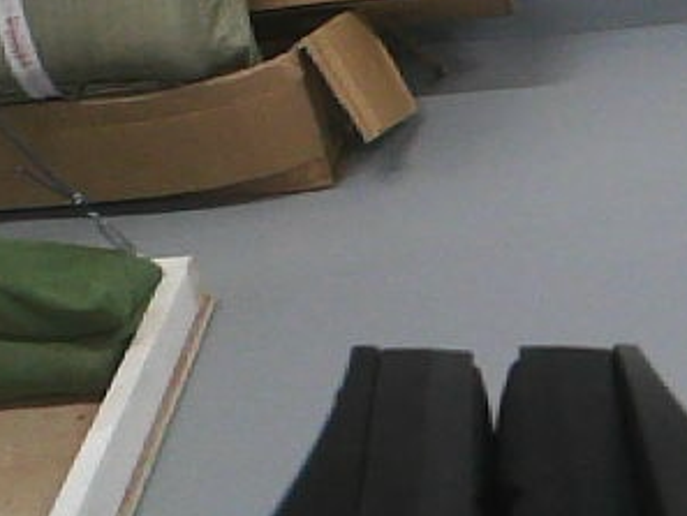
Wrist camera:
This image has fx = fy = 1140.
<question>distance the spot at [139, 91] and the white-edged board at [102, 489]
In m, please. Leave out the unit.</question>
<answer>0.71</answer>
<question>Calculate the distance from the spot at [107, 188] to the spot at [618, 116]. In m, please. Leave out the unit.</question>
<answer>0.89</answer>
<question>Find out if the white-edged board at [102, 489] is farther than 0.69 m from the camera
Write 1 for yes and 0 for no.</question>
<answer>1</answer>
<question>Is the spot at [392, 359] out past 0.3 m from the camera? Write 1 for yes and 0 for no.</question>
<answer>0</answer>
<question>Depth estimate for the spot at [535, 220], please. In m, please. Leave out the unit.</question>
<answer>1.77</answer>
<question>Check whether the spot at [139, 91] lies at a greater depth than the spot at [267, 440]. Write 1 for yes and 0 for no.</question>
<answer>1</answer>
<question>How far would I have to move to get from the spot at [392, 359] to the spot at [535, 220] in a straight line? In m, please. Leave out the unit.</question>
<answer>1.66</answer>
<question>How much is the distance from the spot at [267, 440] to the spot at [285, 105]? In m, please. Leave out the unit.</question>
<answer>0.60</answer>
